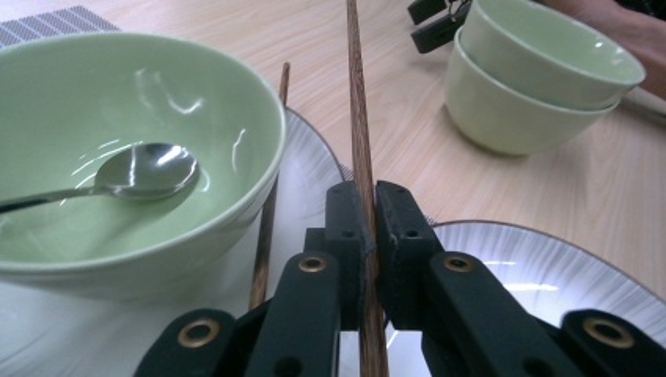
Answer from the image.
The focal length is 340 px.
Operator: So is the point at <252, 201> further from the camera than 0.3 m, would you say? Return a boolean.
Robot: False
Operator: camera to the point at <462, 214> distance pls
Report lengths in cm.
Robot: 22.2 cm
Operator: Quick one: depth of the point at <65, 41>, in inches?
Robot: 5.7 in
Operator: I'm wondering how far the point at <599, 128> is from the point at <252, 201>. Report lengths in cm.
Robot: 36.7 cm
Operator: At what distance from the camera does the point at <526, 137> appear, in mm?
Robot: 232 mm
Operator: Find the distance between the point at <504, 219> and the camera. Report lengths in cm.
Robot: 22.6 cm
